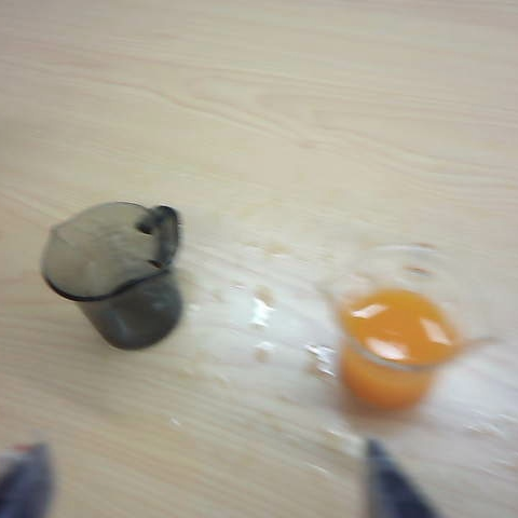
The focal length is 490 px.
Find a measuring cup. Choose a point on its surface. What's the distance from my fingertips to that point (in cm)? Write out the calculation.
Where the fingertips would meet: at (207, 448), depth ≈ 9.6 cm
Measuring cup: at (107, 259), depth ≈ 24.7 cm
Ahead = object depth − fingertip depth = 24.7 − 9.6 = 15.1 cm
Right of the fingertips ≈ -6.5 cm
Down from the fingertips ≈ -3.6 cm
Distance = √(ahead² + right² + down²) = √(15.1² + (-6.5)² + (-3.6)²) = 16.8 cm
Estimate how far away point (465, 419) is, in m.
0.234
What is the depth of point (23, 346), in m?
0.279
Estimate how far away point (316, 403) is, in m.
0.245
